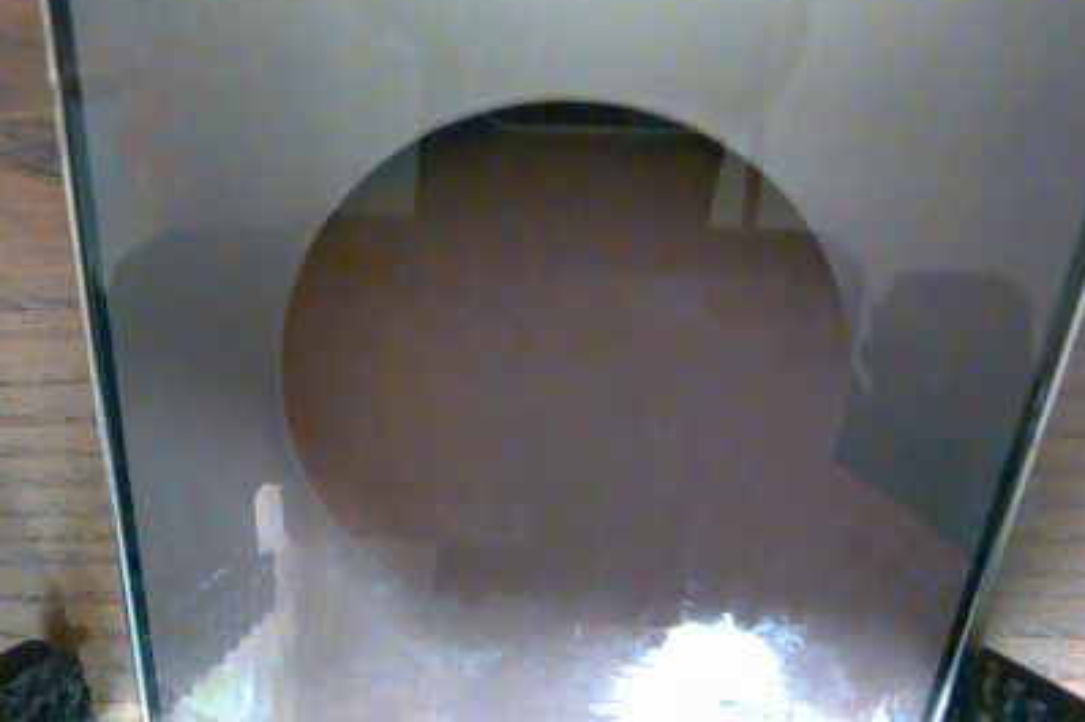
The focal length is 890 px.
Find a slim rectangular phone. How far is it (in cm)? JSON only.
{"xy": [595, 189], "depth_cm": 6.5}
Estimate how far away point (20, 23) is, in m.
0.07
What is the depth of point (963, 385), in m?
0.07
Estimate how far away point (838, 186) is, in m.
0.06
